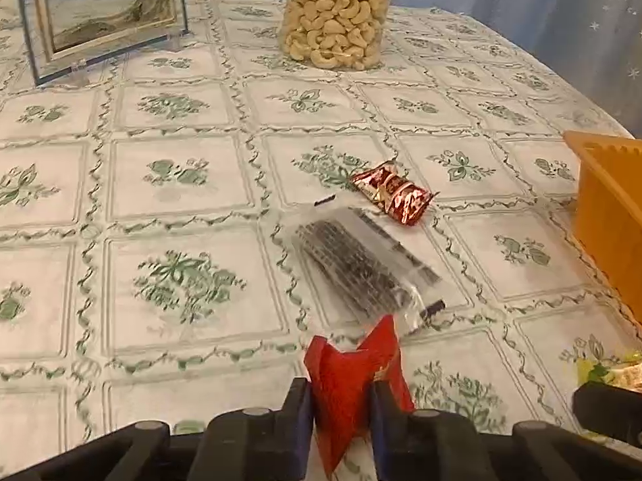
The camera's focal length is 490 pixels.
Input: What's the grasp width for the shiny red-wrapped sweet, in millimeters? Digits only.
Output: 25
Input: how far between the tablecloth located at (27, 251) and the shiny red-wrapped sweet located at (393, 188)
Use millimeters. Digits only.
Output: 210
Input: Depth-wise, which is further back, the tablecloth or the red candy packet?
Output: tablecloth
Input: Compute the depth of the shiny red-wrapped sweet in camera coordinates. Use millimeters. Digits only.
Output: 292
